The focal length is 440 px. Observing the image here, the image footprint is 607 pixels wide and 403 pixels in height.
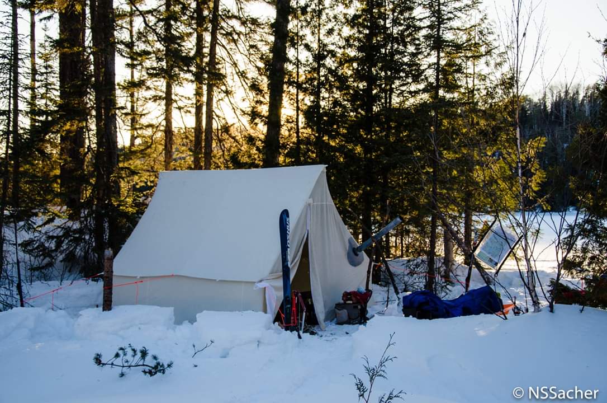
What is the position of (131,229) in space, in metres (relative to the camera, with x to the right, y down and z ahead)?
(-4.47, 0.72, 11.28)

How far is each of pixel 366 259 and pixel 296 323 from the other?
9.95ft

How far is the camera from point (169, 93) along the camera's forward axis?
13.0m

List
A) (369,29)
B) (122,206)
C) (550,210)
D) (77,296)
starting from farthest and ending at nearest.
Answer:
(369,29) → (122,206) → (77,296) → (550,210)

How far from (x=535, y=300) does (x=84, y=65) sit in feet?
36.4

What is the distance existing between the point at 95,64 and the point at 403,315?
9.08 m

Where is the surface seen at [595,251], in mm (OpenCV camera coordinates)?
(3782, 641, 5637)

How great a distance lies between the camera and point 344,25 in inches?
494

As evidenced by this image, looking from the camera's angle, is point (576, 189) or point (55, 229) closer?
point (576, 189)

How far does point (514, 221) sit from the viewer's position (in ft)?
19.4

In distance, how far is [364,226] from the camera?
10.6 meters

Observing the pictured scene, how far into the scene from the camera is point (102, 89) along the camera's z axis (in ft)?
33.4

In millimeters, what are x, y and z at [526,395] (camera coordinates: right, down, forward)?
(1957, 1697, 3814)

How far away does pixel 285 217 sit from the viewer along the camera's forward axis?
21.6ft

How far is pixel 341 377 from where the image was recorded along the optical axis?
4648 millimetres

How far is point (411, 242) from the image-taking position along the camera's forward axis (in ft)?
42.0

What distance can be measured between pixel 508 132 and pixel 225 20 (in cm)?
907

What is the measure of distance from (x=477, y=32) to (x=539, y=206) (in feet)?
24.8

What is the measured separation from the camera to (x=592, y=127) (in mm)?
5766

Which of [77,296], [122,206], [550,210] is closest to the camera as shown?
[550,210]

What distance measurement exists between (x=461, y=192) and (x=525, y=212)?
435 centimetres

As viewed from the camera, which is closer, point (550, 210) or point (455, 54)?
point (550, 210)

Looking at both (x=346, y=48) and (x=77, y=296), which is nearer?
(x=77, y=296)
